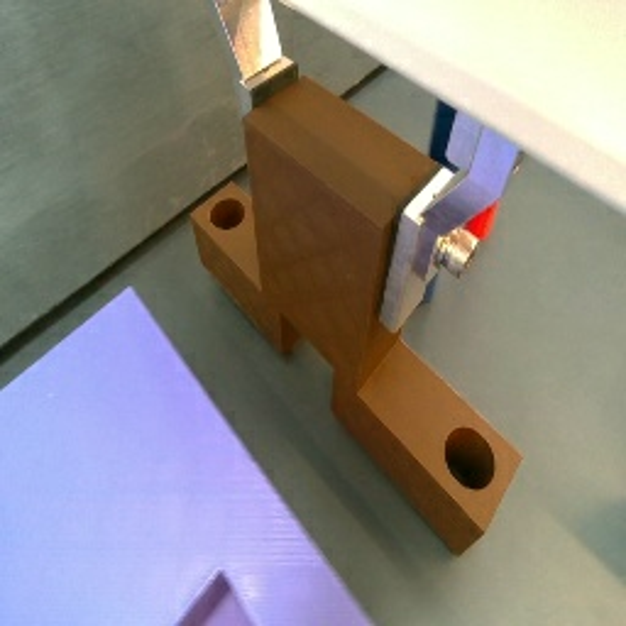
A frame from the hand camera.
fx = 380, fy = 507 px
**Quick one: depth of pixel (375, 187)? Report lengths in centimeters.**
About 12.6 cm from the camera.

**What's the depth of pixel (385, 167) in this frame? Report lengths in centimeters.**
I'd say 13.1 cm.

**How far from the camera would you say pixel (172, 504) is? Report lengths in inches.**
4.8 in, roughly.

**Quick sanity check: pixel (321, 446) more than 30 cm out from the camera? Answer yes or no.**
no

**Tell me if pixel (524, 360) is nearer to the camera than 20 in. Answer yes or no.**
yes

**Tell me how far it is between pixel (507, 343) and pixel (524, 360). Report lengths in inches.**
Somewhere around 0.4 in.

